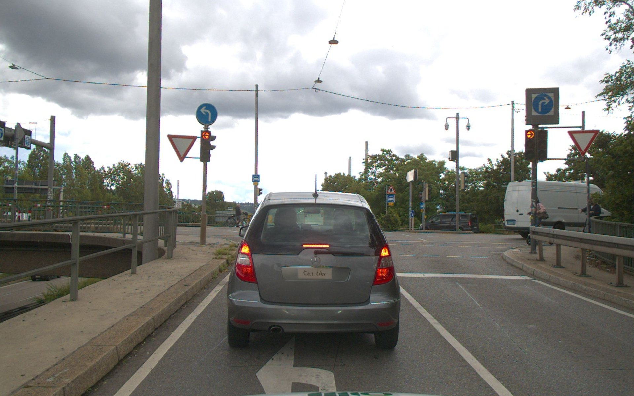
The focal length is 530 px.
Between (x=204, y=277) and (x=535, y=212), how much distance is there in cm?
1420

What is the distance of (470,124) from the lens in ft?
97.5

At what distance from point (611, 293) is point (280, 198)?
6215 millimetres

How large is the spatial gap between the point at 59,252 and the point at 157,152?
342 inches

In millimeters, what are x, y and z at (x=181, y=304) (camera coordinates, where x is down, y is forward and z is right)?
(1386, 7086, -1866)

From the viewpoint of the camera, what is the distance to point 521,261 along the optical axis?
12971 mm

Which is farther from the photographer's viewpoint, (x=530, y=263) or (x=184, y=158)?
(x=184, y=158)

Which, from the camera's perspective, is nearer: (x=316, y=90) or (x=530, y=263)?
(x=530, y=263)

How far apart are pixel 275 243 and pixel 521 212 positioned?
21347 millimetres

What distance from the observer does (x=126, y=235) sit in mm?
15865

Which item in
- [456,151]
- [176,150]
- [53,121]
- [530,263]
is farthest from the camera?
[53,121]

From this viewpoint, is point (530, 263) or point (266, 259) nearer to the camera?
point (266, 259)

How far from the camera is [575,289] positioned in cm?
959

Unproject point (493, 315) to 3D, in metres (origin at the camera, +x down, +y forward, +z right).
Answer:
(1.57, 7.28, 2.34)

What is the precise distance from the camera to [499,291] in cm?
909

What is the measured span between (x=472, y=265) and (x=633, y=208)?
19.0 ft

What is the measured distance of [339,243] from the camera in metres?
5.39

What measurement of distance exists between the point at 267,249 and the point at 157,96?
7.52 metres

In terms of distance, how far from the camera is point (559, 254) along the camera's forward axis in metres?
15.0

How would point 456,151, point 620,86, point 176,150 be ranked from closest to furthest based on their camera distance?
point 176,150 < point 620,86 < point 456,151

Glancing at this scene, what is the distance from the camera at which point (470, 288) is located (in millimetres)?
9378

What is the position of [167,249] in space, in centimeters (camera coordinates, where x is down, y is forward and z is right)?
(132, 1342, -390)

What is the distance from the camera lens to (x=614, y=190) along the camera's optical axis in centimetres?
1610
